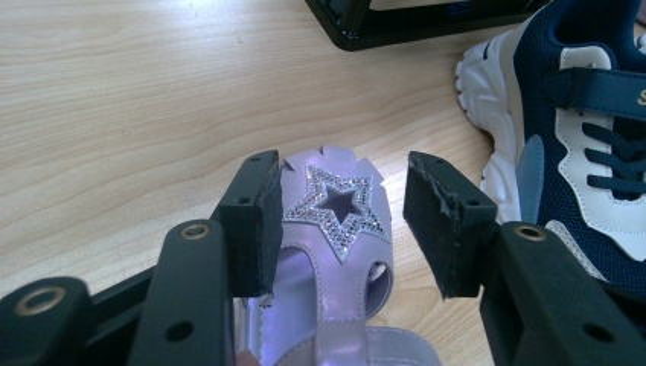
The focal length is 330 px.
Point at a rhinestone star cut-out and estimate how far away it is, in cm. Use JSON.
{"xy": [313, 211], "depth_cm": 13.6}
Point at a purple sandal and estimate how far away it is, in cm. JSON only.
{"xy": [319, 322], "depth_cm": 10.4}
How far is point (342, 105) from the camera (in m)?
0.233
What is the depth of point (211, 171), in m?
0.186
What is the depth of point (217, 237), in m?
0.074
